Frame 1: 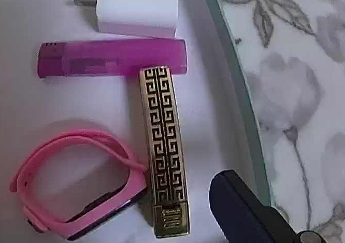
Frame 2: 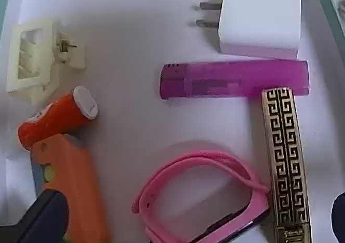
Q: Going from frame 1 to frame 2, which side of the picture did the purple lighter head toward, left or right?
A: right
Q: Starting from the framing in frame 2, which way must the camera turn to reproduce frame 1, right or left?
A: right
